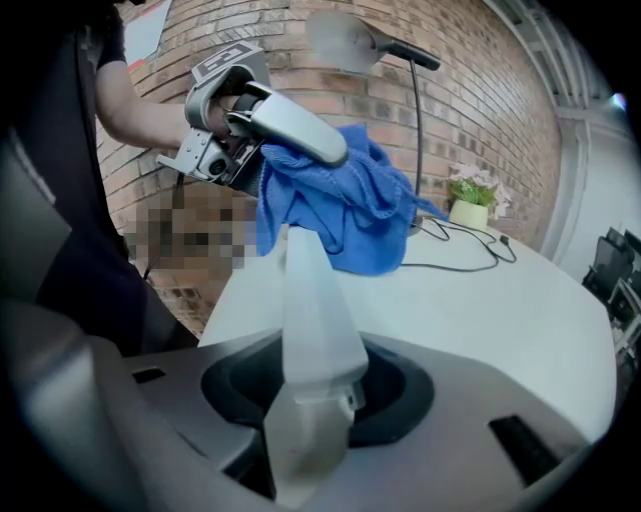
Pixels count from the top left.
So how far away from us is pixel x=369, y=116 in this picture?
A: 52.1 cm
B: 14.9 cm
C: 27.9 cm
C
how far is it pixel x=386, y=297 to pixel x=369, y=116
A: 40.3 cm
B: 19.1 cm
A
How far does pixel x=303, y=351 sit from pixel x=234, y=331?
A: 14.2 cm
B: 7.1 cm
B
